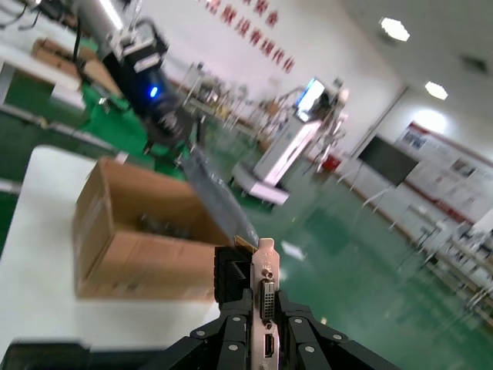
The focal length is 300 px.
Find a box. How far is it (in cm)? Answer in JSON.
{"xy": [125, 262], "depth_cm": 52.7}
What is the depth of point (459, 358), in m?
3.227
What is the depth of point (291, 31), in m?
6.851
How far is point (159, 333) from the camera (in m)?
0.563
